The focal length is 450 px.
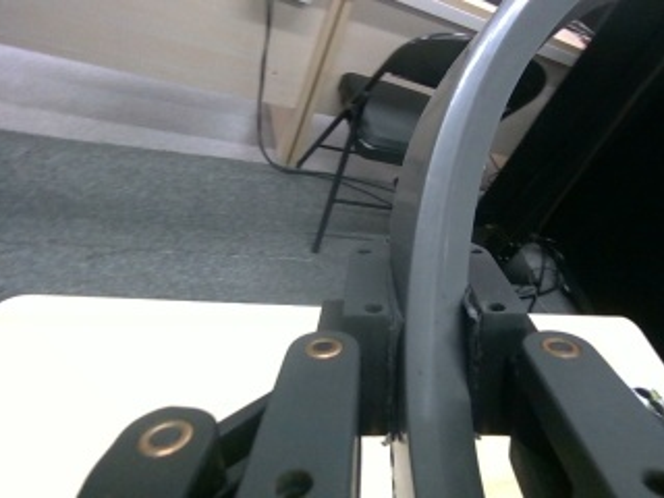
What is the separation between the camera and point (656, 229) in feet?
4.291

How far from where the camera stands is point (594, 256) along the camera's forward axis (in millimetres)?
1514

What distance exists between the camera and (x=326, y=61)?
1.388 m

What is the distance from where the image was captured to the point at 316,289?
4.401ft

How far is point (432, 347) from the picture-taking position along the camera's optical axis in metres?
0.077

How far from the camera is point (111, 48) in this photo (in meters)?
1.270

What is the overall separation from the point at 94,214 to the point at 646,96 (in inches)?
63.69

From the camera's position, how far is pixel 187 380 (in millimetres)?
386

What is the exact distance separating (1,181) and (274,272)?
0.739m

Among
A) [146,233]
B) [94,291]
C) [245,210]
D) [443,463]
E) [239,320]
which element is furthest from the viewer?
[245,210]

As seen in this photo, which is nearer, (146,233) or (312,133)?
(146,233)

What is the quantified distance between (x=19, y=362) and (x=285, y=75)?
4.040ft

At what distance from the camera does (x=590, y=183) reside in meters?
1.535

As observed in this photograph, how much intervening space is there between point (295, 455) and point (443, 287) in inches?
1.60

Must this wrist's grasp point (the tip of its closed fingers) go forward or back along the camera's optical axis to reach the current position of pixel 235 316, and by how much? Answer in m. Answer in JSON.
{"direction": "forward", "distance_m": 0.331}

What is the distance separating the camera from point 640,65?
1190 millimetres

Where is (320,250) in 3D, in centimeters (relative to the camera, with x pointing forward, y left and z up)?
(146.0, 3.3, -0.3)

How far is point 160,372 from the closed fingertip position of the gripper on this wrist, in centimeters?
33.2

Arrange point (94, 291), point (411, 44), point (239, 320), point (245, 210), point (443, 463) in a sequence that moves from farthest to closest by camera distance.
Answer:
point (245, 210) > point (94, 291) > point (411, 44) > point (239, 320) > point (443, 463)

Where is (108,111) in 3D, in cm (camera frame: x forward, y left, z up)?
(155.9, 73.8, 46.0)

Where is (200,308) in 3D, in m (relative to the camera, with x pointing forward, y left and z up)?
(0.434, 0.122, -0.056)

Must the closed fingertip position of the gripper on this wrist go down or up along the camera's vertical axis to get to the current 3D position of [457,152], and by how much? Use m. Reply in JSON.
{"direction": "up", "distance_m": 0.024}

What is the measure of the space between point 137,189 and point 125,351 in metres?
1.093

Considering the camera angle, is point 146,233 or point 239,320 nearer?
point 239,320

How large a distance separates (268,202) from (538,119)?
0.905m

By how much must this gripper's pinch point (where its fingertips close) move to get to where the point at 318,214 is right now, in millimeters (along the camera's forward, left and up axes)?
(1458, 64, 125)
